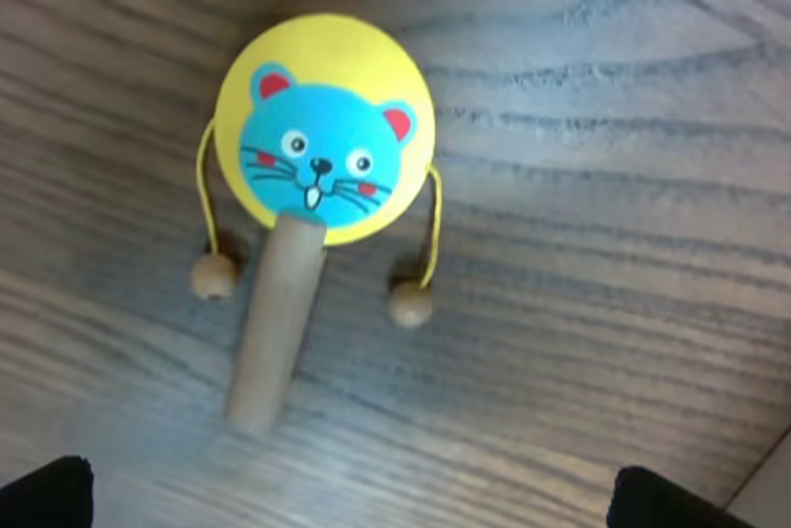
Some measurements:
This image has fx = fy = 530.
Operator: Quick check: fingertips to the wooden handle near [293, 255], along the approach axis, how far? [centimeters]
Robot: That'd be 4.9 cm.
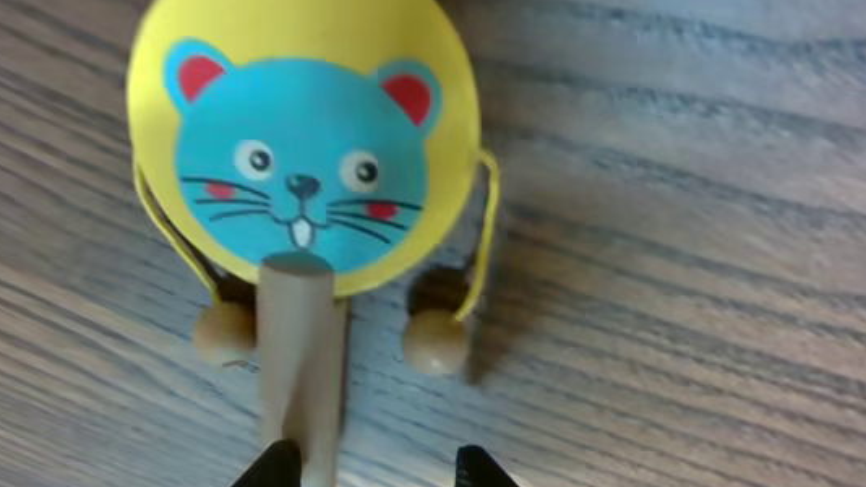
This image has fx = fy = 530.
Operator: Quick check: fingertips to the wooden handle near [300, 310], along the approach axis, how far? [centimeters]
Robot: That'd be 0.6 cm.
